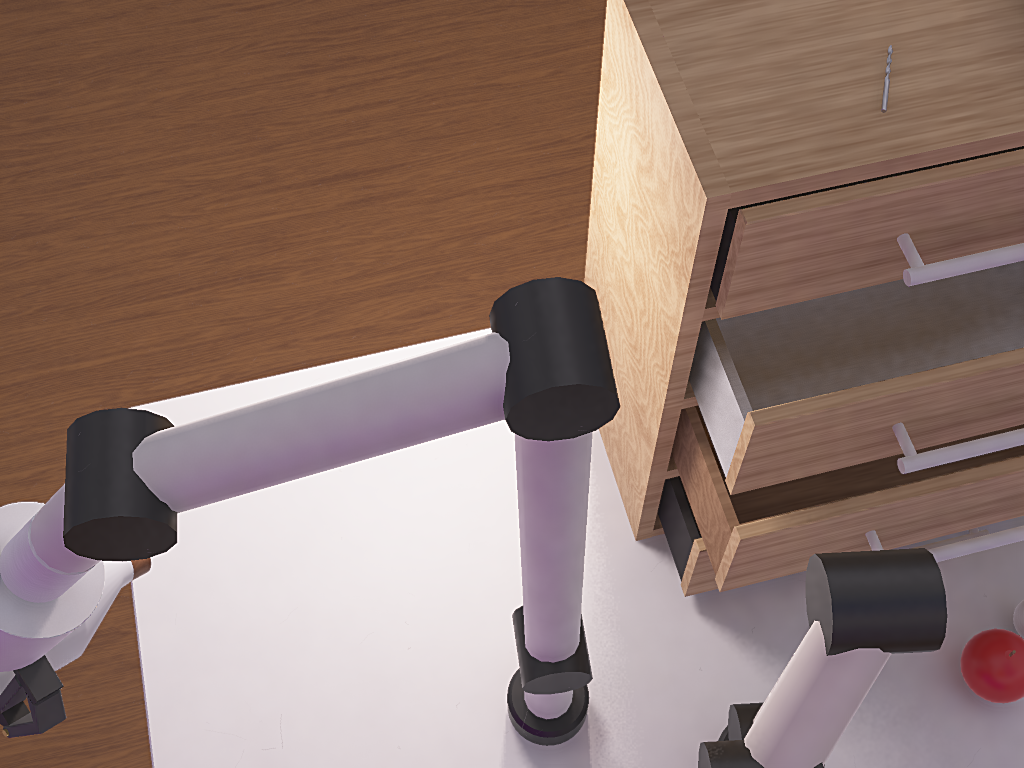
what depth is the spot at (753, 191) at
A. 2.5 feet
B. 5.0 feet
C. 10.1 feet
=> A
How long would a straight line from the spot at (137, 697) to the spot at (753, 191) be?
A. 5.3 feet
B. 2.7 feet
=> A
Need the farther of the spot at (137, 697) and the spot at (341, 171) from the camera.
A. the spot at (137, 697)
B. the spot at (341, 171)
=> B
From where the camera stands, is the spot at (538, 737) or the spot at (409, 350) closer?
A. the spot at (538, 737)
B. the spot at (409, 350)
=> A
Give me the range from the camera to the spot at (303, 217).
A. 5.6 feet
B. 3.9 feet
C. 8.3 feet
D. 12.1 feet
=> C
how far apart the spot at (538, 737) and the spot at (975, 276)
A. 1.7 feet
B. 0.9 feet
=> A
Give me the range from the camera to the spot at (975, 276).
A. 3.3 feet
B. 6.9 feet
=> A
